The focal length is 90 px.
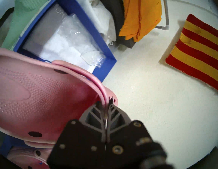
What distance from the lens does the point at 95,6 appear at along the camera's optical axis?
22.7 cm

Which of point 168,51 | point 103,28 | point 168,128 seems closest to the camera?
point 103,28

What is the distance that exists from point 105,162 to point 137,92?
344 millimetres

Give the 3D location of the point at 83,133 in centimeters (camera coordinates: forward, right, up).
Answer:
(6.5, -1.9, -3.6)

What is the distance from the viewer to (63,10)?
19.4 cm

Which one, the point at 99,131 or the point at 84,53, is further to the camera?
the point at 84,53

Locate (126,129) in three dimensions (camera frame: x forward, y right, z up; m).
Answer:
(0.071, 0.014, -0.036)

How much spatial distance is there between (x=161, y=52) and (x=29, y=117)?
19.21 inches

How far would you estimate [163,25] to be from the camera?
0.435 metres

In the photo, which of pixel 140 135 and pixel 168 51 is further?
pixel 168 51

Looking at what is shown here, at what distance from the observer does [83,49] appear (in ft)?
1.051

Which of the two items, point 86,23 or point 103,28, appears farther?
point 103,28

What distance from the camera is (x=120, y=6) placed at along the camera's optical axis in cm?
22.4

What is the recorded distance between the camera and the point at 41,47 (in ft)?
0.683

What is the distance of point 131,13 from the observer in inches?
8.95

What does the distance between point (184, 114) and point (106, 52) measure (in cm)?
35.9

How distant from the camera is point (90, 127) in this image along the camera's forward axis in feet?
0.242

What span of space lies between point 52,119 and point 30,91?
59 mm

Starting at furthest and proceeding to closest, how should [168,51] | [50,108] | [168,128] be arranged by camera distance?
[168,51], [168,128], [50,108]

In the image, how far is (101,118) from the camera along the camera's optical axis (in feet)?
0.299

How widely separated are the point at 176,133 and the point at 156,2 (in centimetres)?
43.9

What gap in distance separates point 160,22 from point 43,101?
0.627 metres

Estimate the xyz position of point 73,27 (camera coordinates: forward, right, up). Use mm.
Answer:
(234, -101, 164)
